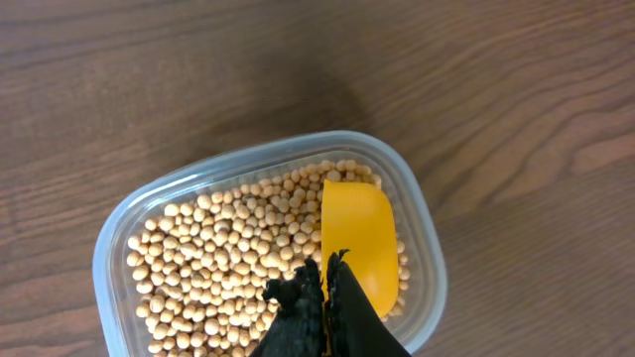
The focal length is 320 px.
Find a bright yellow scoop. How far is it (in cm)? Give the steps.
Position in the image: (358, 223)
Edges: (321, 248), (395, 248)
Span in pixels = 395 - 321 = 74 px
True span ≈ 3.0 cm
Depth = focal length · true span / span in pixels = 320 · 3.0 / 74 = 13.0 cm
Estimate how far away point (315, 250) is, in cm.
17.2
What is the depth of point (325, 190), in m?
0.141
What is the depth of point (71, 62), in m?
0.231
